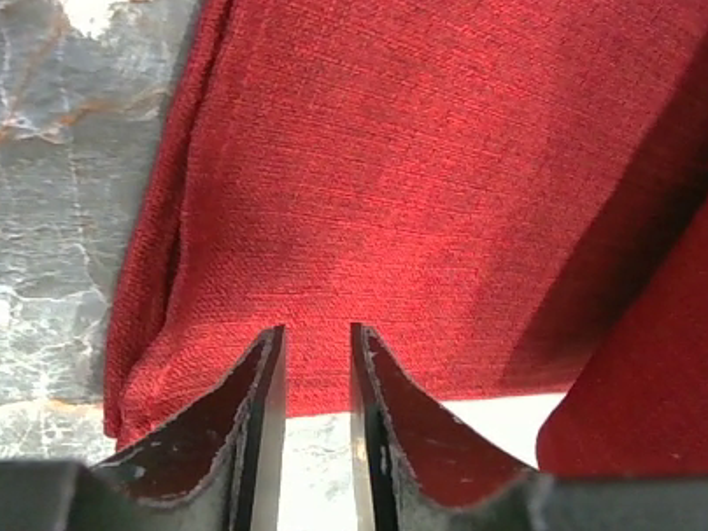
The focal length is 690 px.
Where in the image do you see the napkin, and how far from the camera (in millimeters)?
[454,99], 166 millimeters

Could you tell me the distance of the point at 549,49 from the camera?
6.96 inches

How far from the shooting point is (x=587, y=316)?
10.15 inches

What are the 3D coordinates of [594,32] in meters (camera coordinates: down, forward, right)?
(-0.062, 0.183, 0.064)

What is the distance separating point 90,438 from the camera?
6.14 inches

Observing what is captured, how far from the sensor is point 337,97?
14.5cm

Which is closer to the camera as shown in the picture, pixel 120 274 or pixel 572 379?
pixel 120 274

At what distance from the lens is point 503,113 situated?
17.9 centimetres

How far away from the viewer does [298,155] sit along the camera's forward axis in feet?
0.484

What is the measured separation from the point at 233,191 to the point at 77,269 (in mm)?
35

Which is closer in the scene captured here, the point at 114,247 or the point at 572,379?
the point at 114,247

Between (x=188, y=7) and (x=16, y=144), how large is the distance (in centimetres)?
3.8

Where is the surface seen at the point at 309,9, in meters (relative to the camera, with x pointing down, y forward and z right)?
(-0.049, 0.131, -0.009)

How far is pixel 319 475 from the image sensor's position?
22.1 cm

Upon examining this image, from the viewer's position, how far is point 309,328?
17.8 cm

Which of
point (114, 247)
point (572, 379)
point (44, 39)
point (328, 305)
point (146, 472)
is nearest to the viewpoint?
point (146, 472)

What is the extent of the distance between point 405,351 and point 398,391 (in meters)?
0.099

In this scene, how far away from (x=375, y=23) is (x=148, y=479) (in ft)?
0.342
